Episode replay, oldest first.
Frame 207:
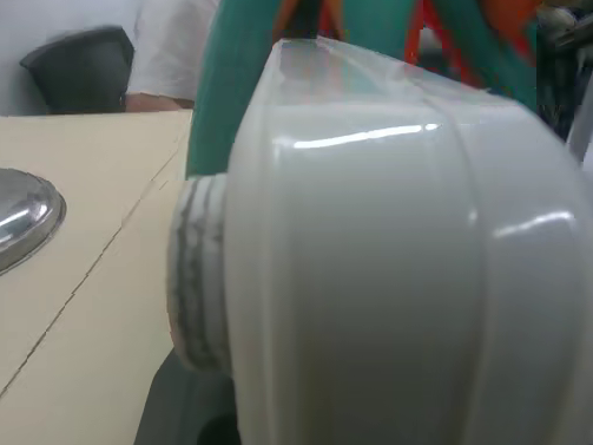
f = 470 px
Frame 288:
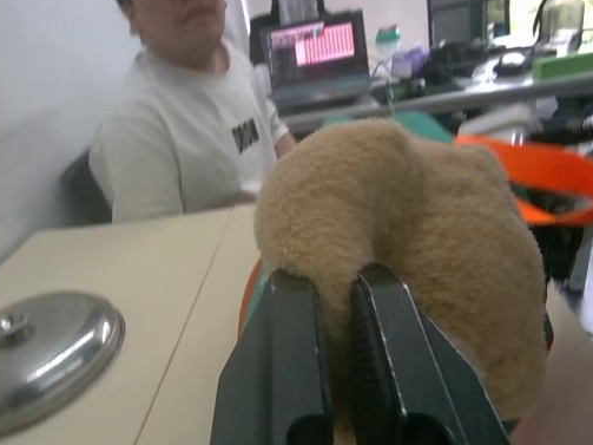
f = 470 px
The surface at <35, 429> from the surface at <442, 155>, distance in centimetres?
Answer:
Estimated: 45.7 cm.
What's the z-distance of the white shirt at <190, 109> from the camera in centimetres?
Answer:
Depth: 88.4 cm.
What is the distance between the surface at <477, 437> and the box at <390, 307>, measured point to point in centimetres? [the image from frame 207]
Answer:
Estimated: 1.9 cm.
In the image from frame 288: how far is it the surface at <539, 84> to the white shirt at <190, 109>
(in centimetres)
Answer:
My estimate is 96.4 cm.
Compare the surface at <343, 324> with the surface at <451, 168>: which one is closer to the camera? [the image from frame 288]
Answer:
The surface at <343, 324> is nearer.
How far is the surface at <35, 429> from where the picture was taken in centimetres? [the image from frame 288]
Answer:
Somewhere near 41.3 cm.
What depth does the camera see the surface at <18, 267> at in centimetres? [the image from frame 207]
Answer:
Close to 41.9 cm.
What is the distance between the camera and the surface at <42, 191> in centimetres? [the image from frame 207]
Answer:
Close to 48.4 cm.
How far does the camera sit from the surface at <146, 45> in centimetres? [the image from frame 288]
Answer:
Its depth is about 87.7 cm.
